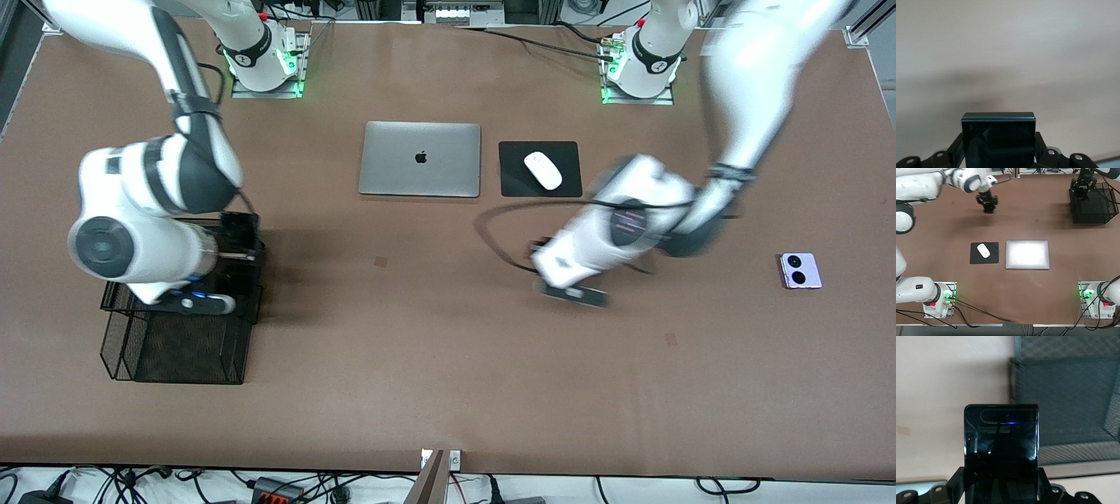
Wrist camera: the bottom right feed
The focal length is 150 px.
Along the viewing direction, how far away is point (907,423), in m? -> I'd estimate 0.36 metres.
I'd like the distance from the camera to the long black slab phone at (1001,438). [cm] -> Maybe 14 centimetres.
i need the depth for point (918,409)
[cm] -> Somewhere near 35 centimetres.
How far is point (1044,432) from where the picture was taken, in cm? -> That's 39 centimetres.
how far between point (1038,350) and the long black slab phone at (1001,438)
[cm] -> ~25 centimetres
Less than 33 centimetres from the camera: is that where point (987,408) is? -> Yep
